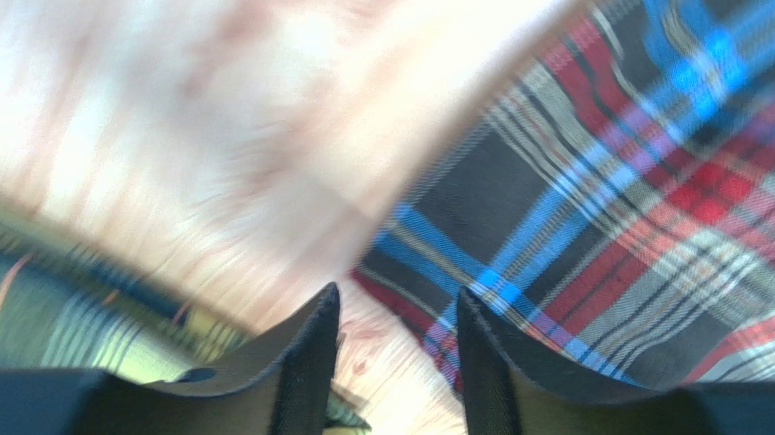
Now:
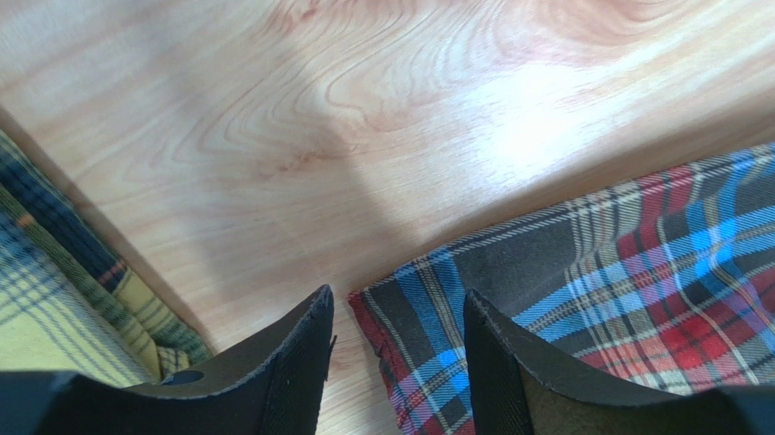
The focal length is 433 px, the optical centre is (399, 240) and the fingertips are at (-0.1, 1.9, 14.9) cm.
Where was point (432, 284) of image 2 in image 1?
[410, 237]
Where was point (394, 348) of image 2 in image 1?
[408, 303]
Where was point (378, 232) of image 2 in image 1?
[346, 211]
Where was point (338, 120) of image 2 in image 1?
[269, 139]
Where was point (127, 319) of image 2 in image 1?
[198, 342]
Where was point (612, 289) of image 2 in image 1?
[599, 175]
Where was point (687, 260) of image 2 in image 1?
[683, 107]
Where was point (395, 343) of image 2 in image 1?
[407, 299]
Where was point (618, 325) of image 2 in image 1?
[618, 206]
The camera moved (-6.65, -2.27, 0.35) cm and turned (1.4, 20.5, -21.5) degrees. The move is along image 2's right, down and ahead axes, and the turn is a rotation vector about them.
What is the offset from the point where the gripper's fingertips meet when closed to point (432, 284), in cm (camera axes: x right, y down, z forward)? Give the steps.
In image 1: (410, 237)
Lens distortion: small
Without the rotation = (410, 237) rotated by (-1.4, -20.5, 21.5) degrees = (252, 222)
Disparity in x = 252 − 432 = -180 px
Pixels from centre = 252 − 399 = -147 px
Depth = (focal length × move right − pixels from centre × move ahead) ÷ disparity = (433 × (-6.65) − (-147) × 0.35) ÷ (-180) = (-2879.45 − (-51.45)) ÷ (-180) = -2828 ÷ (-180) = 15.7 cm
Right of the camera = (x − centre x) × depth ÷ focal length = (432 − 399) × 15.7 ÷ 433 = 1.2 cm
Down from the camera = (y − centre y) × depth ÷ focal length = (284 − 240) × 15.7 ÷ 433 = 1.6 cm
From the fingertips = (right, down, depth) − fingertips = (1.2, 1.6, 15.7) − (-0.1, 1.9, 14.9) = (1.3, -0.3, 0.8) cm
Between the fingers? maybe
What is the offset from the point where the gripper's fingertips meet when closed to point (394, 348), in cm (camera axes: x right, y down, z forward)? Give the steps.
In image 1: (408, 303)
Lens distortion: small
Without the rotation = (408, 303) rotated by (-1.4, -20.5, 21.5) degrees = (222, 287)
Disparity in x = 222 − 394 = -172 px
Pixels from centre = 222 − 399 = -177 px
Depth = (focal length × move right − pixels from centre × move ahead) ÷ disparity = (433 × (-6.65) − (-177) × 0.35) ÷ (-172) = (-2879.45 − (-61.95)) ÷ (-172) = -2817.5 ÷ (-172) = 16.4 cm
Right of the camera = (x − centre x) × depth ÷ focal length = (394 − 399) × 16.4 ÷ 433 = -0.2 cm
Down from the camera = (y − centre y) × depth ÷ focal length = (348 − 240) × 16.4 ÷ 433 = 4.1 cm
From the fingertips = (right, down, depth) − fingertips = (-0.2, 4.1, 16.4) − (-0.1, 1.9, 14.9) = (-0.1, 2.2, 1.5) cm
Between the fingers? no
